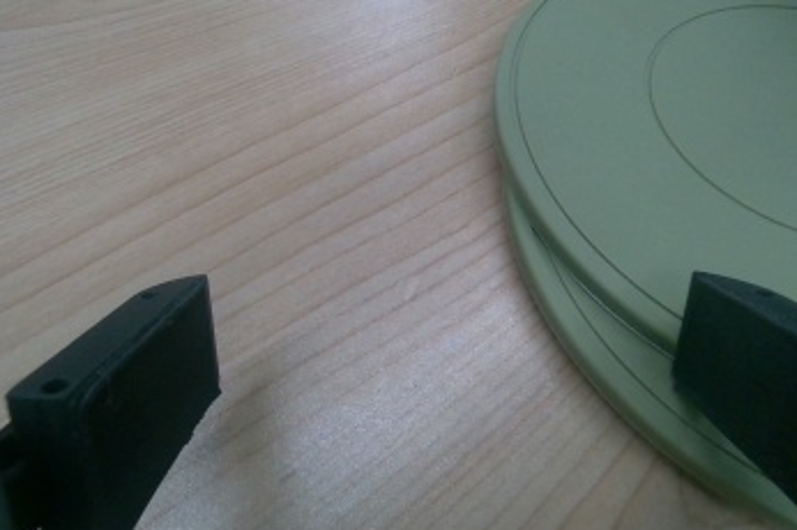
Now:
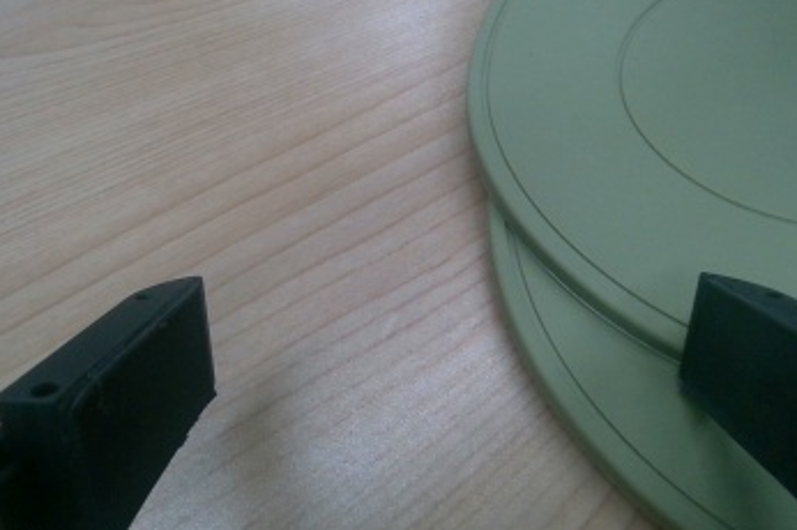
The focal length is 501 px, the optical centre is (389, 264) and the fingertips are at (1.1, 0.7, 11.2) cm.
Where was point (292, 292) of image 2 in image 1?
[314, 257]
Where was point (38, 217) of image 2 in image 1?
[51, 187]
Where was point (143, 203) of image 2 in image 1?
[159, 173]
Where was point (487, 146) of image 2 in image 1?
[511, 135]
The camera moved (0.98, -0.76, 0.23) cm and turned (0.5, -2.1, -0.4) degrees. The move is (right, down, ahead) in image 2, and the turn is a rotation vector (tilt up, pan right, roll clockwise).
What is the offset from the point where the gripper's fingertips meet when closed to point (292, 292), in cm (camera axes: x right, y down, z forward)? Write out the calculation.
In image 1: (314, 257)
Lens distortion: small
With the camera's turn undone = (314, 257) rotated by (-0.5, 2.1, 0.4) degrees = (333, 261)
Shift in x = 333 - 292 = 41 px
Pixels from centre = 333 - 389 = -56 px
Depth = (focal length × move right - pixels from centre × move ahead) / shift = (501 × 0.98 - (-56) × 0.23) / 41 = (490.98 - (-12.88)) / 41 = 503.86 / 41 = 12.3 cm
Right of the camera = (x - centre x) × depth / focal length = (292 - 389) × 12.3 / 501 = -2.4 cm
Down from the camera = (y - centre y) × depth / focal length = (292 - 264) × 12.3 / 501 = 0.7 cm
From the fingertips = (right, down, depth) - fingertips = (-2.4, 0.7, 12.3) - (1.1, 0.7, 11.2) = (-3.5, 0.0, 1.1) cm
Is that point where the fingertips would close? maybe
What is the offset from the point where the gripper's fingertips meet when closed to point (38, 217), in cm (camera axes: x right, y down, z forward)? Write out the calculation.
In image 1: (51, 187)
Lens distortion: small
With the camera's turn undone = (51, 187) rotated by (-0.5, 2.1, 0.4) degrees = (78, 191)
Shift in x = 78 - 38 = 40 px
Pixels from centre = 78 - 389 = -311 px
Depth = (focal length × move right - pixels from centre × move ahead) / shift = (501 × 0.98 - (-311) × 0.23) / 40 = (490.98 - (-71.53)) / 40 = 562.51 / 40 = 14.1 cm
Right of the camera = (x - centre x) × depth / focal length = (38 - 389) × 14.1 / 501 = -9.9 cm
Down from the camera = (y - centre y) × depth / focal length = (217 - 264) × 14.1 / 501 = -1.3 cm
From the fingertips = (right, down, depth) - fingertips = (-9.9, -1.3, 14.1) - (1.1, 0.7, 11.2) = (-11.0, -2.0, 2.9) cm
Is that point where the fingertips would close? no
